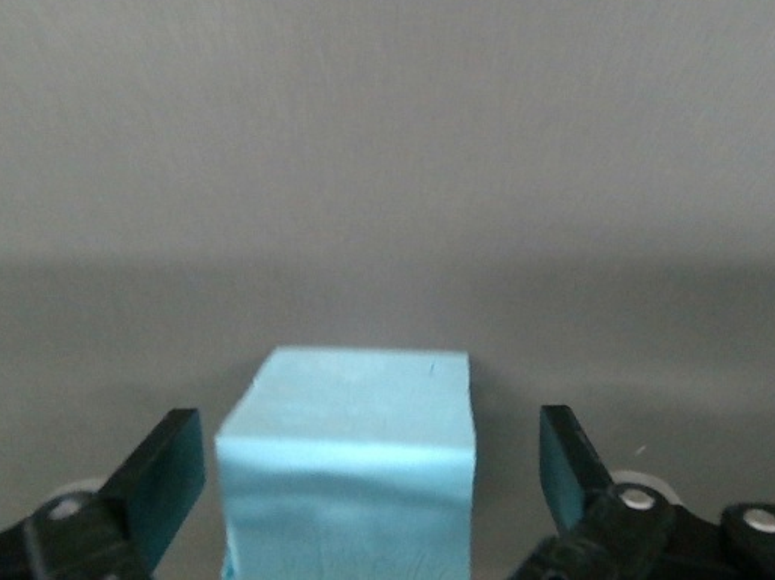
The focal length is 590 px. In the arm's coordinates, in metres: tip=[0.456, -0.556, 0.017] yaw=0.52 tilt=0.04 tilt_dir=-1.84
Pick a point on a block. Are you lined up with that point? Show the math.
Block: pixel (347, 458)
Going straight down, the gripper lands at: (373, 445)
Error right in the image: about -0.002 m
Error up in the image: about 0.012 m (measured parallel to the ground, though from here the point appears below the landing spot)
Image right, in the arm's axes = (cos(yaw), sin(yaw)) = (cos(0.52), sin(0.52)) = (0.868, 0.497)
Image up, in the arm's axes = (-sin(yaw), cos(yaw)) = (-0.497, 0.868)
Move = error right * image right + error up * image up = -0.002 * (0.868, 0.497) + 0.012 * (-0.497, 0.868) = (-0.008, 0.009) m
Target = tip + move = (0.456, -0.556) + (-0.008, 0.009) = (0.448, -0.547) m
Distance to move = sqrt((-0.008)^2 + 0.009^2) = 0.012 m
Lined up (within 0.02 m)? 0.012 < 0.02, so yes
